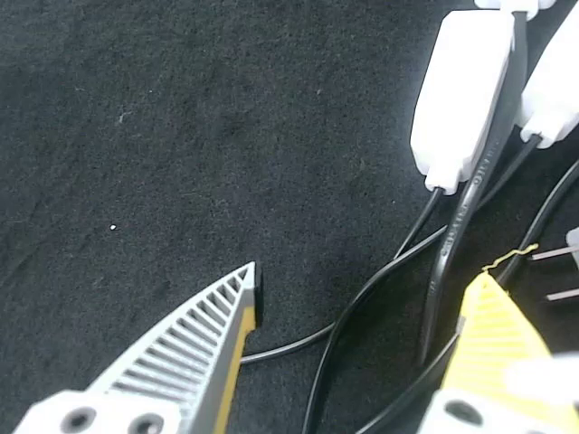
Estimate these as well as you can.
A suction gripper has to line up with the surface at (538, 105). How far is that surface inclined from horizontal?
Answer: 54°
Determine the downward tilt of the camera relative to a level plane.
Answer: 72°
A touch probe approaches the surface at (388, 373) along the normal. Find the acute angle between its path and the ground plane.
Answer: 90°
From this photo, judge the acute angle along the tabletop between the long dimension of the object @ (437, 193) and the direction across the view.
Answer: 57°
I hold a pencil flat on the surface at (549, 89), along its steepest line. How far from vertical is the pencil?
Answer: 58°
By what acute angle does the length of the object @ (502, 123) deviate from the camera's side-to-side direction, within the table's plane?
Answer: 69°
